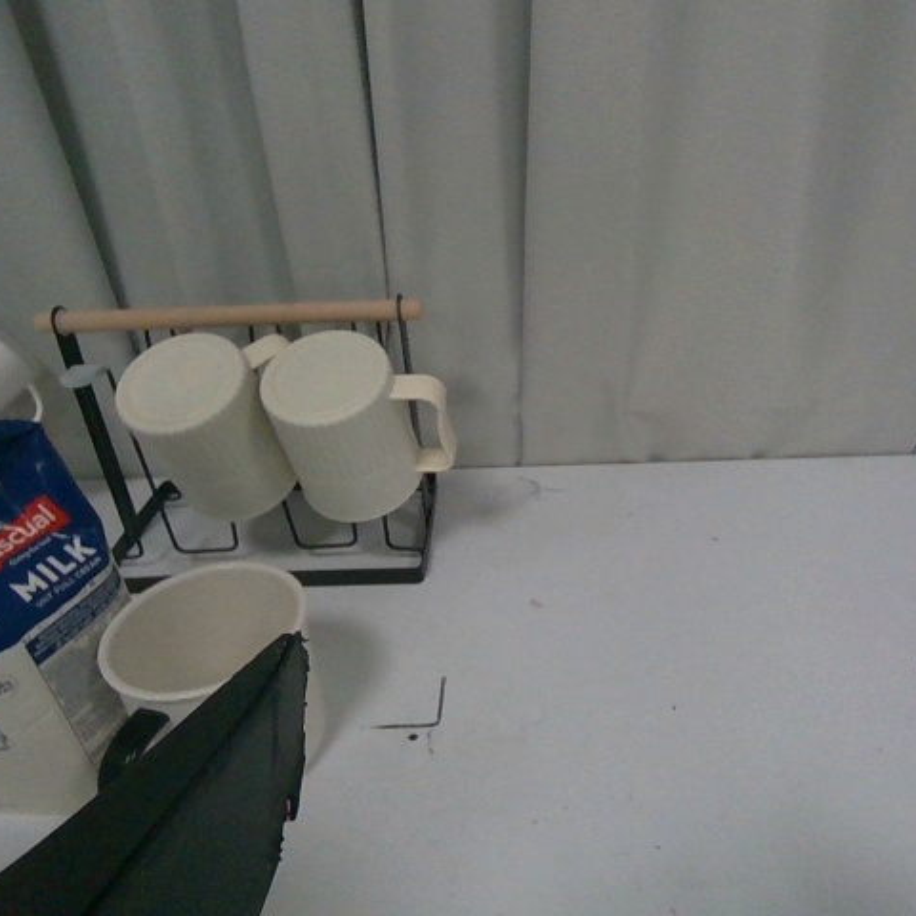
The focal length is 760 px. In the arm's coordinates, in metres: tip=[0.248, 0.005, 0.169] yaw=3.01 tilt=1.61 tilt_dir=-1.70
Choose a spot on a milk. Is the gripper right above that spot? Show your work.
Milk: at (10, 609)
Going straight down, the gripper lands: below the picture
Offset right in the picture ≈ -0.228 m
Offset up in the picture ≈ 0.173 m
Picture right, in the arm's axes = (cos(yaw), sin(yaw)) = (cos(3.01), sin(3.01)) = (-0.991, 0.131)
Picture up, in the arm's axes = (-sin(yaw), cos(yaw)) = (-0.131, -0.991)
Move = offset right · picture right + offset up · picture up = -0.228 · (-0.991, 0.131) + 0.173 · (-0.131, -0.991) = (0.203, -0.201) m
Target = tip + move = (0.248, 0.005) + (0.203, -0.201) = (0.451, -0.196) m
Length of the move = √(0.203² + (-0.201)²) = 0.286 m
Lined up (within 0.02 m)? 0.286 ≥ 0.02, so no
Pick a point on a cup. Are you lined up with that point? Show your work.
Cup: at (199, 628)
Going straight down, the gripper lands: below the picture
Offset right in the picture ≈ -0.187 m
Offset up in the picture ≈ 0.238 m
Picture right, in the arm's axes = (cos(yaw), sin(yaw)) = (cos(3.01), sin(3.01)) = (-0.991, 0.131)
Picture up, in the arm's axes = (-sin(yaw), cos(yaw)) = (-0.131, -0.991)
Move = offset right · picture right + offset up · picture up = -0.187 · (-0.991, 0.131) + 0.238 · (-0.131, -0.991) = (0.154, -0.260) m
Target = tip + move = (0.248, 0.005) + (0.154, -0.260) = (0.402, -0.255) m
Length of the move = √(0.154² + (-0.260)²) = 0.302 m
Lined up (within 0.02 m)? 0.302 ≥ 0.02, so no
